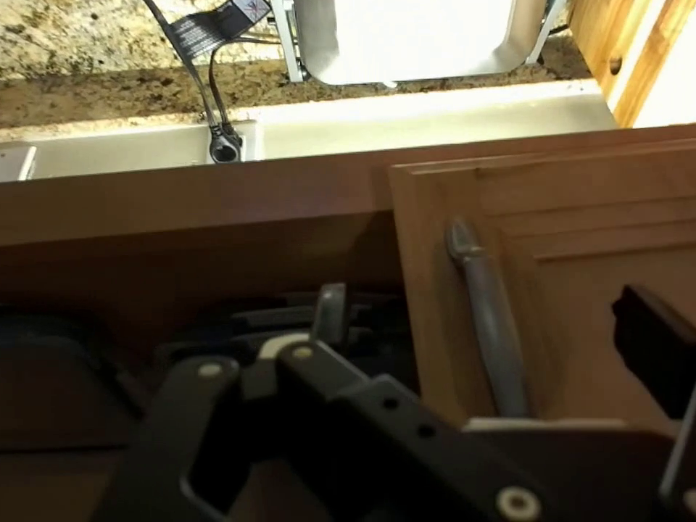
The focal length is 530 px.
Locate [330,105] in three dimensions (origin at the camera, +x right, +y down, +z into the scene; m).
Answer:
(-0.023, -0.216, 0.743)

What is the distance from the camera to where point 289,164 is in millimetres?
282

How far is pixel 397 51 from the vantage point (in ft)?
2.053

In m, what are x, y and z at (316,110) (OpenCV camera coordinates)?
(-0.043, -0.210, 0.746)

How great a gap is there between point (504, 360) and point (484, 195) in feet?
0.272

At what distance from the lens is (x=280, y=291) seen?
0.315 m

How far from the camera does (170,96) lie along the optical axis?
77.2cm

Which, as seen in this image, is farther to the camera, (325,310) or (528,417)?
(528,417)

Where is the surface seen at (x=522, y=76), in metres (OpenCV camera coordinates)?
(0.246, -0.261, 0.735)

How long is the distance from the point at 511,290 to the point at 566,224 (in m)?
0.042

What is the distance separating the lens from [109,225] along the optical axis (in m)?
0.270

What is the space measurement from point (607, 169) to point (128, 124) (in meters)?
0.685

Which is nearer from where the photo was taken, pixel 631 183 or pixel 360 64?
pixel 631 183

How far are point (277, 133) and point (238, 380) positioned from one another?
668 mm

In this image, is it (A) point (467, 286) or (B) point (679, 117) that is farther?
(B) point (679, 117)

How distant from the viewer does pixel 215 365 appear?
0.366ft

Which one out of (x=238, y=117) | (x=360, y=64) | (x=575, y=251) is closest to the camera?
(x=575, y=251)

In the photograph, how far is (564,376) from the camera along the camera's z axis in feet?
0.645

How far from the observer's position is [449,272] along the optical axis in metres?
0.216

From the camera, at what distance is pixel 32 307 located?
30.9cm

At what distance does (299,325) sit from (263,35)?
1.905 feet

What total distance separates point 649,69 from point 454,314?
0.489 metres

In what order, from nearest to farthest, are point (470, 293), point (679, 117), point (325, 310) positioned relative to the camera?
point (325, 310) < point (470, 293) < point (679, 117)
